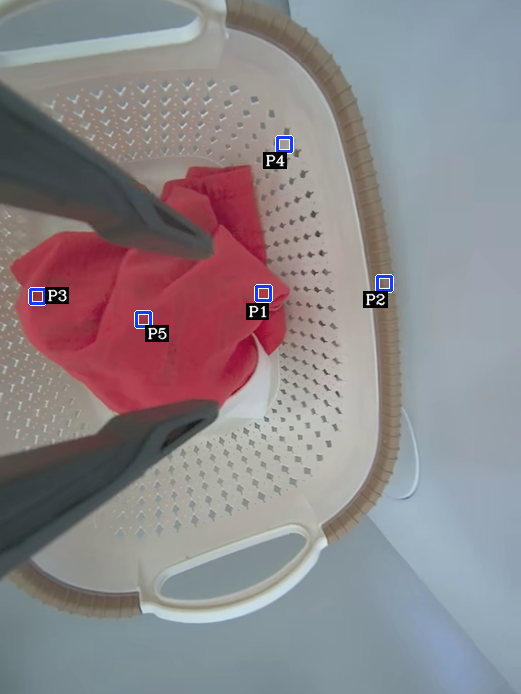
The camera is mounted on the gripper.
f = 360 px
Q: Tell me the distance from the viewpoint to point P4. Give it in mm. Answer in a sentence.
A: It's about 198 mm away.
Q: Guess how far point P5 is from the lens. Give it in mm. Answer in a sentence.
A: I'd estimate 188 mm.
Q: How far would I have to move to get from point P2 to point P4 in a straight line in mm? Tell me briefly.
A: 98 mm
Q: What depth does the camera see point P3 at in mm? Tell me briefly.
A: Depth: 184 mm.
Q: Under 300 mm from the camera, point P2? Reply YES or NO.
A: YES
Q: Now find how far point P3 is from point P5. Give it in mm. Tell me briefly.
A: approx 56 mm
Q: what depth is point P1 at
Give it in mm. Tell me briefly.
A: Around 206 mm.
